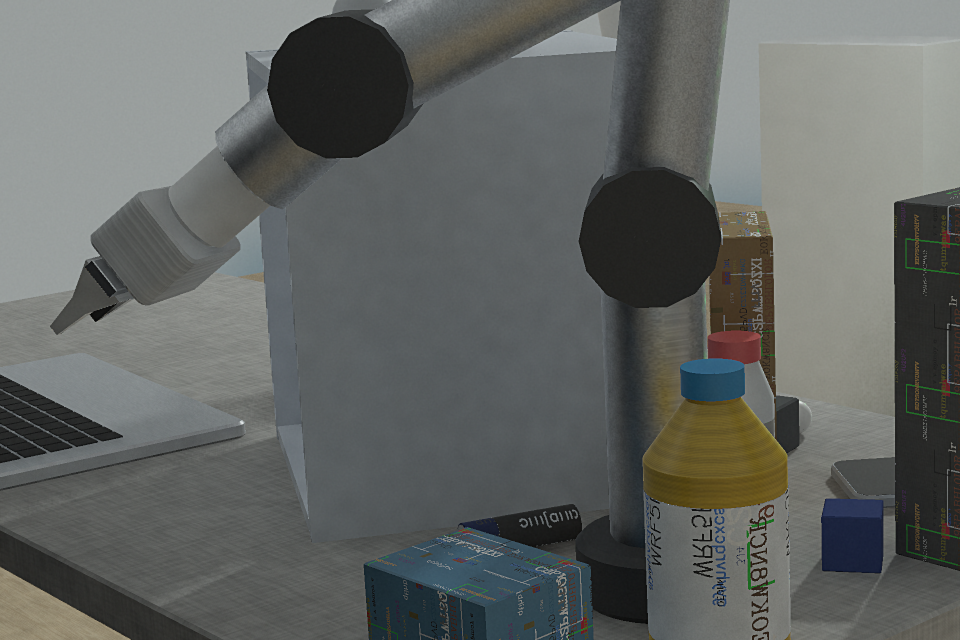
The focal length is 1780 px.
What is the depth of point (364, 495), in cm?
106.0
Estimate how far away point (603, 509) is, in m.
1.092
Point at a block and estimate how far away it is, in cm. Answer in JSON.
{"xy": [852, 535], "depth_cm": 95.9}
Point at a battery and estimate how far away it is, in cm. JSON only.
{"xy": [533, 525], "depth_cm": 102.1}
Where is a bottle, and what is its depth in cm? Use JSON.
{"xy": [716, 516], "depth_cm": 81.3}
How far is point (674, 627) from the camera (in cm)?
83.5
